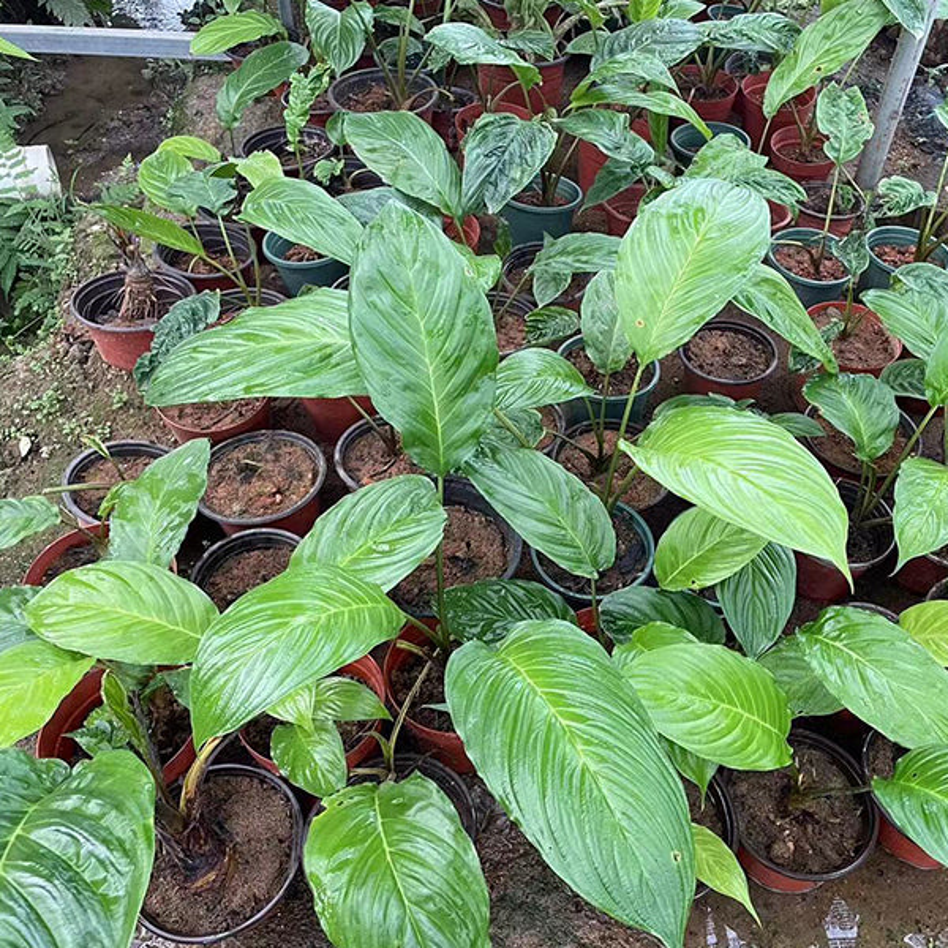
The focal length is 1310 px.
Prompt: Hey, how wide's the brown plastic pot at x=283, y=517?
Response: 13 centimeters

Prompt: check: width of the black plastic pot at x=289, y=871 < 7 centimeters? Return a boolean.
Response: false

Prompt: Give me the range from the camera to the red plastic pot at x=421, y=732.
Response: 112 centimeters

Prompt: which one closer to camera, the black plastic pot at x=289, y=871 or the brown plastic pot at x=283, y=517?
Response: the black plastic pot

